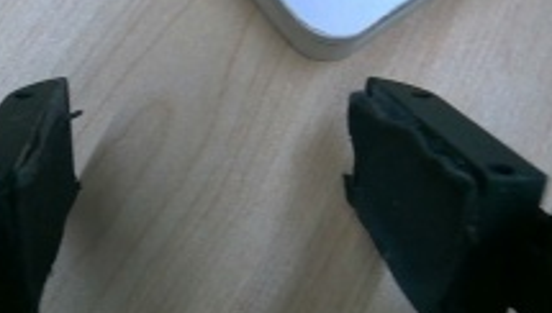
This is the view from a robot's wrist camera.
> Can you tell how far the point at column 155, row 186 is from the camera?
about 10.6 centimetres
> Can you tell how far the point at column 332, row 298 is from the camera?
about 10.6 centimetres
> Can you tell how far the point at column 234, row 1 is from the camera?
about 11.8 centimetres
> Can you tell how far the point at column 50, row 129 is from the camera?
about 7.9 centimetres
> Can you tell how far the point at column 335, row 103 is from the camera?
about 11.6 centimetres
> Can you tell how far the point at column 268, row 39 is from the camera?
about 11.7 centimetres
